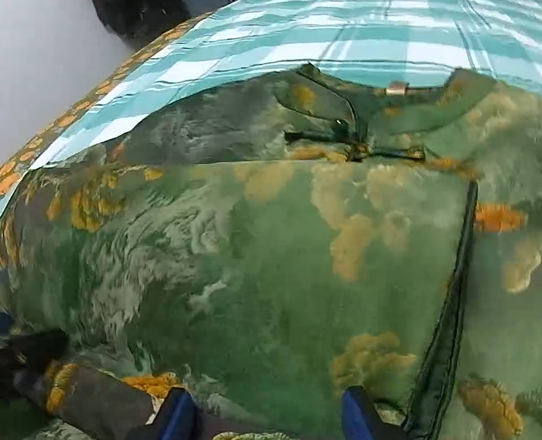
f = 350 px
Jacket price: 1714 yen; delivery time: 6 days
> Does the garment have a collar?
Yes, it does.
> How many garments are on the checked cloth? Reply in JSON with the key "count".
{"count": 1}
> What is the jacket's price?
1714 yen
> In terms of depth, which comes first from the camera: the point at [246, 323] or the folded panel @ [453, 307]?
The folded panel @ [453, 307]
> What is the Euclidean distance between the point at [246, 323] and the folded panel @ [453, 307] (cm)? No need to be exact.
7 cm
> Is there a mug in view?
No, there is no mug in view.
